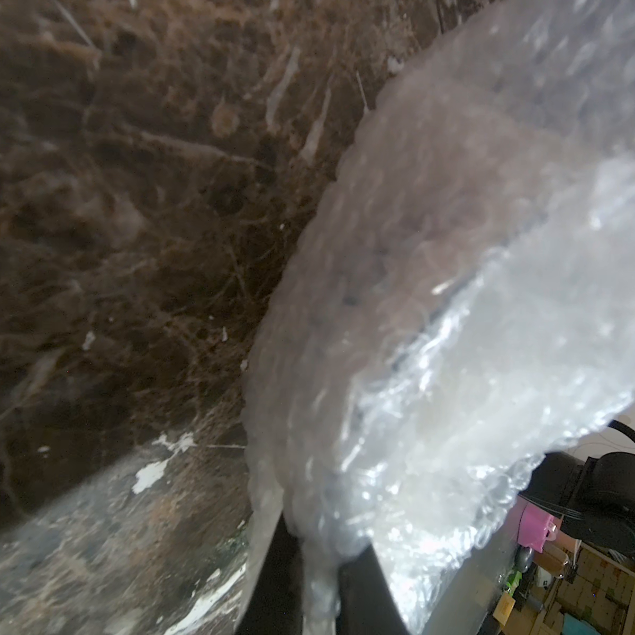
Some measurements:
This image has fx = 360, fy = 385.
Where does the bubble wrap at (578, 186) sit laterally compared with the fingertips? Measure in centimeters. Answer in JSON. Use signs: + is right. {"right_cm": 3.7}
